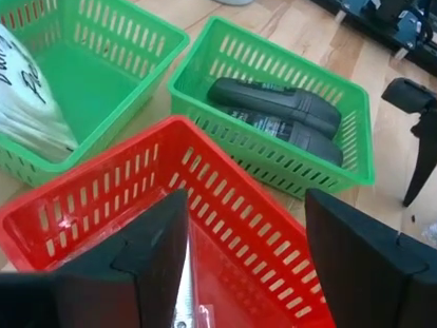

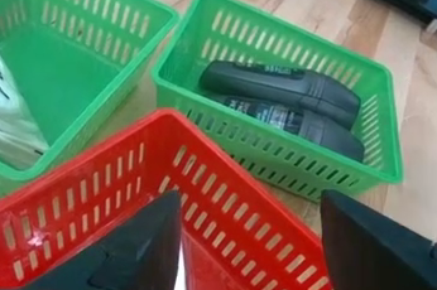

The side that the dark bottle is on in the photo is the right.
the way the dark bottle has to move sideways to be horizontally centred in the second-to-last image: left.
